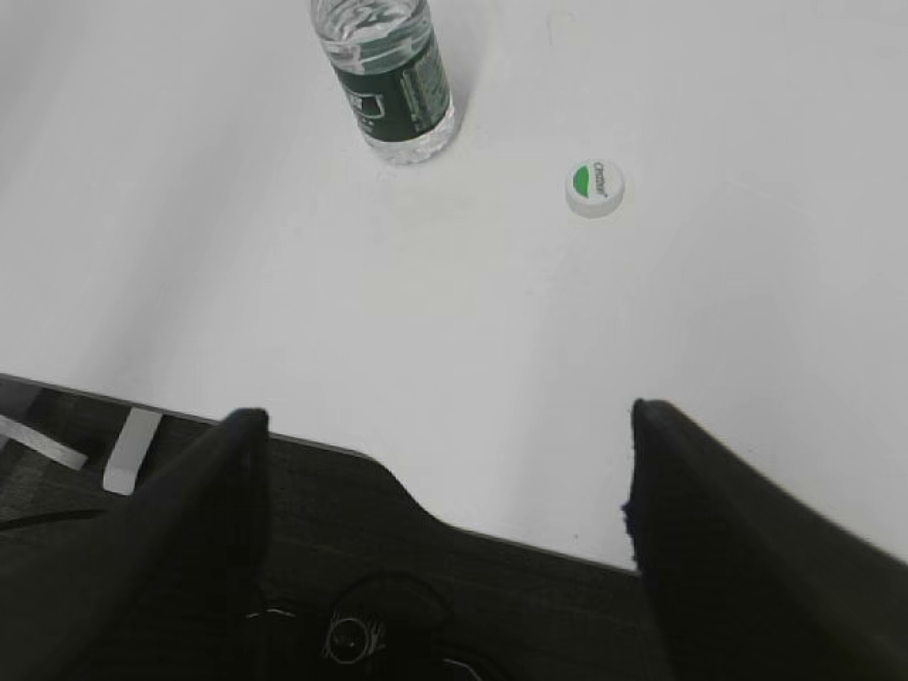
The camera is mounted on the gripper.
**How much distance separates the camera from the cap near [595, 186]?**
Approximately 380 mm

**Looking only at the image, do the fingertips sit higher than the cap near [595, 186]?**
No

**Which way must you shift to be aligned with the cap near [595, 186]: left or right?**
Right

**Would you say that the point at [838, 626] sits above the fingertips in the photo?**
No

